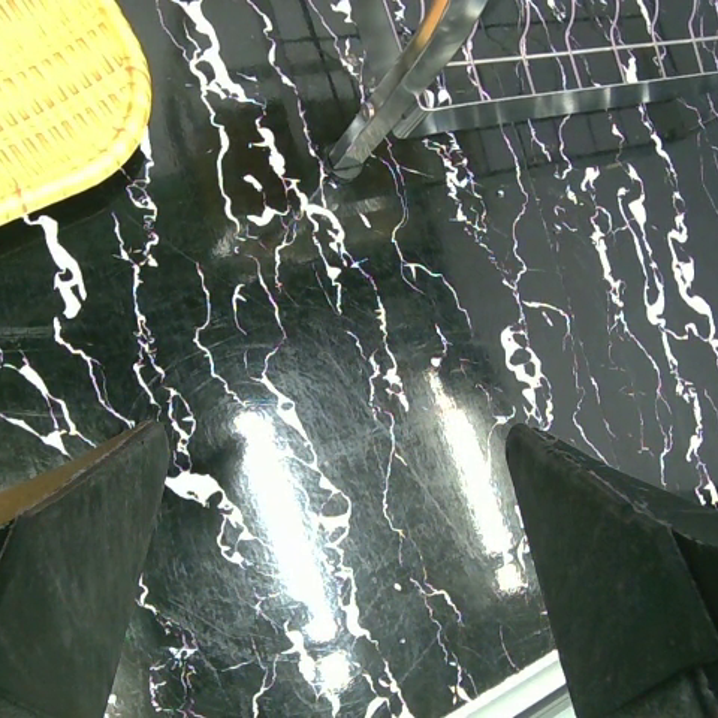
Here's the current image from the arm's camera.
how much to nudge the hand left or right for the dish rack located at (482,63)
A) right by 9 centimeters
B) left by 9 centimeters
A)
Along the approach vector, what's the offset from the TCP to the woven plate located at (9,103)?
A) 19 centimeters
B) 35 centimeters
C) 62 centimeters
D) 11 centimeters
A)
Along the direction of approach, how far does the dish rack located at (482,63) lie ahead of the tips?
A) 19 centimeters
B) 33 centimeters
B)
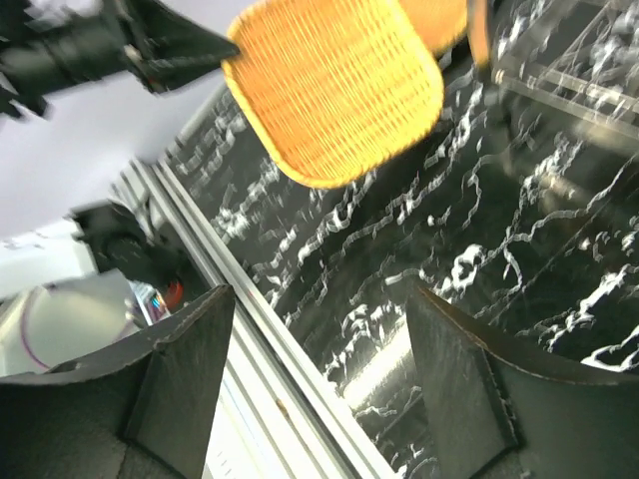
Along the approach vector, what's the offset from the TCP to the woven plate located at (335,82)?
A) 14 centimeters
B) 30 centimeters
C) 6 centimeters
B)
